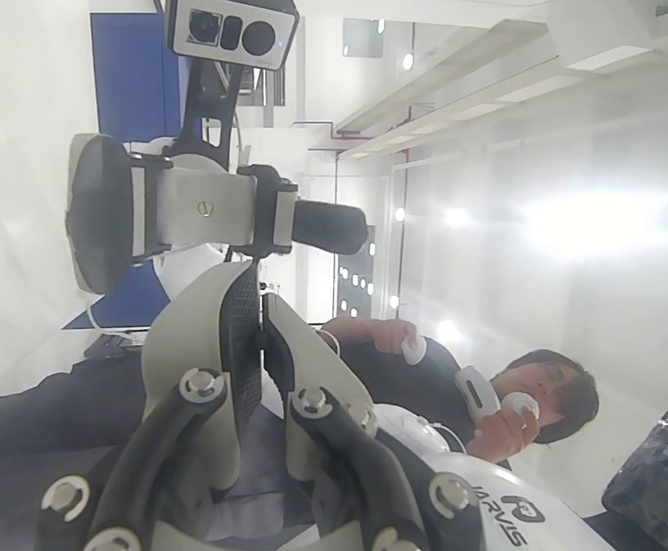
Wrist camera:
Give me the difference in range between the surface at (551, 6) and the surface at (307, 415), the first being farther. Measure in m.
4.9 meters
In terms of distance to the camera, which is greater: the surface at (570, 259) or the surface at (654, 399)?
The surface at (570, 259)
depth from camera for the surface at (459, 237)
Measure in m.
6.8 meters
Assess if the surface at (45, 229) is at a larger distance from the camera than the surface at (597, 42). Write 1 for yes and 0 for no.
0
